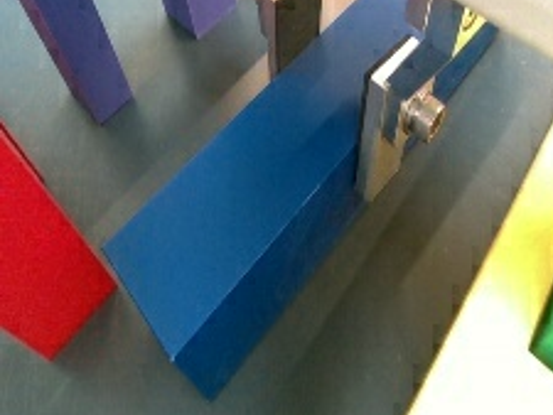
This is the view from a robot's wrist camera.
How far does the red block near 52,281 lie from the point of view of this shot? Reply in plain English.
Somewhere near 12.5 cm.
